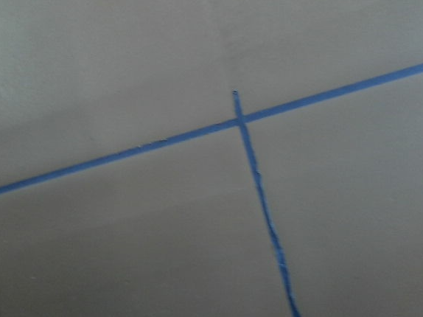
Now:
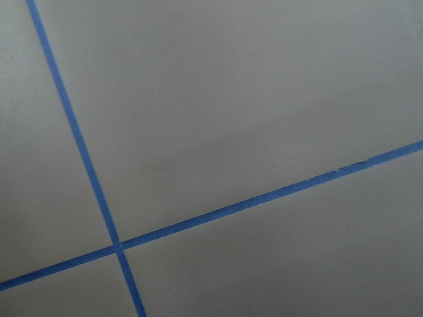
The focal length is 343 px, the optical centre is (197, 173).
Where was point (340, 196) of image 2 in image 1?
[142, 169]
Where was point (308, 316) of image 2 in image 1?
[107, 274]
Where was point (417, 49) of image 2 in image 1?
[214, 45]
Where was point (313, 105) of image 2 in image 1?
[125, 90]
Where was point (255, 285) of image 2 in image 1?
[67, 242]
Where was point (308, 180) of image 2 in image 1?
[116, 154]
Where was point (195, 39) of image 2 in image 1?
[39, 31]
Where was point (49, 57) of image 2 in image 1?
out of view
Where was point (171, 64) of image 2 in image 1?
[19, 51]
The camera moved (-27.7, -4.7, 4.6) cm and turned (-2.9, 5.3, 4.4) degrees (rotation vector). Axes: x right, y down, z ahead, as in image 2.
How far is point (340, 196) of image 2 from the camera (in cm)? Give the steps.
Match in image 1: (142, 169)
Lens distortion: small
Without the rotation = (142, 169) rotated by (2.9, -5.3, -4.4) degrees = (108, 157)
Parallax in x = 108 - 340 = -232 px
Pixels from centre = 108 - 197 = -89 px
Depth = (focal length * move right - pixels from centre * move ahead) / parallax = (343 * (-27.7) - (-89) * 4.6) / (-232) = (-9501.1 - (-409.4)) / (-232) = -9091.7 / (-232) = 39.2 cm
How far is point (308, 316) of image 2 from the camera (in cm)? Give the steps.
Match in image 1: (107, 274)
Lens distortion: small
Without the rotation = (107, 274) rotated by (2.9, -5.3, -4.4) degrees = (81, 266)
Parallax in x = 81 - 308 = -227 px
Pixels from centre = 81 - 197 = -116 px
Depth = (focal length * move right - pixels from centre * move ahead) / parallax = (343 * (-27.7) - (-116) * 4.6) / (-227) = (-9501.1 - (-533.6)) / (-227) = -8967.5 / (-227) = 39.5 cm
